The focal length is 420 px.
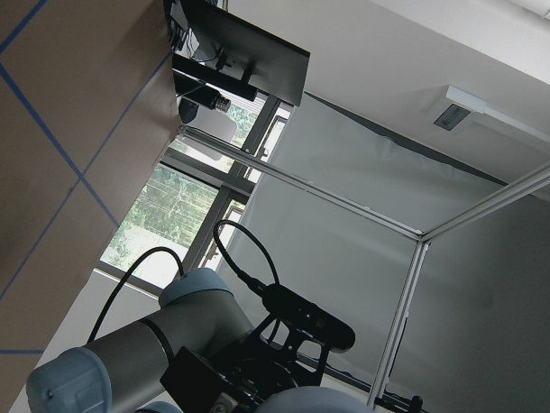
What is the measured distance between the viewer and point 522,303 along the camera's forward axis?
238.6 centimetres

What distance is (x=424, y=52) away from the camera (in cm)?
199.5

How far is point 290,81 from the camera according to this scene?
1.042 meters

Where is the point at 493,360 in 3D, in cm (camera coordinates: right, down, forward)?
(120.0, 84.4, 229.1)

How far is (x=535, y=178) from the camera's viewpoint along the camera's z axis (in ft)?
2.796

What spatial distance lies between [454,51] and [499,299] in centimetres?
140.0

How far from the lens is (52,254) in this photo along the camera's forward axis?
3.137 ft

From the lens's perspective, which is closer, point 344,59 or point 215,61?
point 215,61

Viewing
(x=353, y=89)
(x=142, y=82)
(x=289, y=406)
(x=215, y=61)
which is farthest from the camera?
(x=353, y=89)

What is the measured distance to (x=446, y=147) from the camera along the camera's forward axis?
2529 millimetres

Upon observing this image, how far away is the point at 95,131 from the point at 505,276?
2.368 meters

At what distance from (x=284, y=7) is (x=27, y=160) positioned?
5.713 ft

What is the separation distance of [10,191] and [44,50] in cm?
24.7

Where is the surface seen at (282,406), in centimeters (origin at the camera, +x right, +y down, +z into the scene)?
(0.3, 7.0, 14.6)

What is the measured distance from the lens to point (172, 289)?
465 mm

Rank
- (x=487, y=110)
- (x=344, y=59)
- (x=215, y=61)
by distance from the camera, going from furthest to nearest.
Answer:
(x=344, y=59)
(x=487, y=110)
(x=215, y=61)

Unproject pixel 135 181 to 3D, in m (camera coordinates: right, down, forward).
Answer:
(-0.419, -0.075, 1.260)

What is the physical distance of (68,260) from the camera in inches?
41.52

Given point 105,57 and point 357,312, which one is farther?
point 357,312

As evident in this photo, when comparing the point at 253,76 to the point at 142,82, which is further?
the point at 253,76

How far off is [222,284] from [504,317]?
2377mm

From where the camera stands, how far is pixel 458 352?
7.503ft

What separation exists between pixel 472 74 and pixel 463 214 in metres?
1.200
